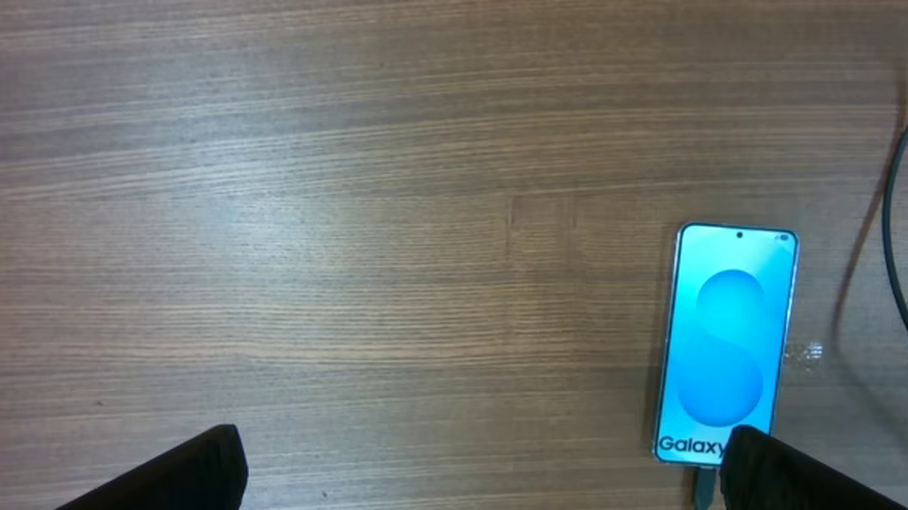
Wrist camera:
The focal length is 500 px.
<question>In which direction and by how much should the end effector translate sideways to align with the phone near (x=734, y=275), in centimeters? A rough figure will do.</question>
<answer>right: 14 centimeters</answer>
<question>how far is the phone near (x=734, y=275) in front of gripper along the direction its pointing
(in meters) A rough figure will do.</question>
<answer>approx. 0.19 meters</answer>
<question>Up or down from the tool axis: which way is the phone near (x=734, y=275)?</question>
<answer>down</answer>
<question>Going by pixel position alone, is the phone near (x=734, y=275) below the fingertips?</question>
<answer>no</answer>
